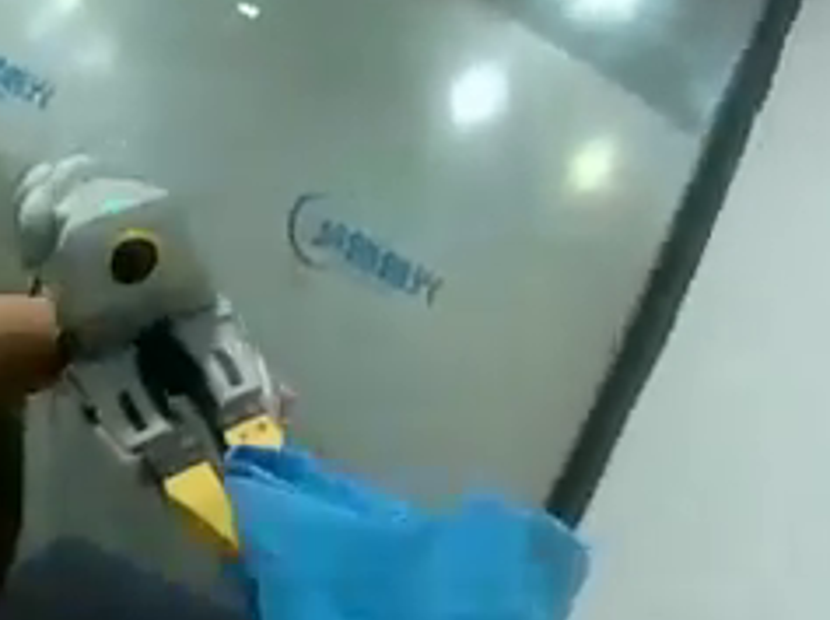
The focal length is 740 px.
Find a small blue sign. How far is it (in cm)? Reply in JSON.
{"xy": [330, 243], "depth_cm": 102.4}
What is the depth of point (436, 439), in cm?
111.0
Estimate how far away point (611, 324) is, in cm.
117.0
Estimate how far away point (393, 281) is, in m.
1.06
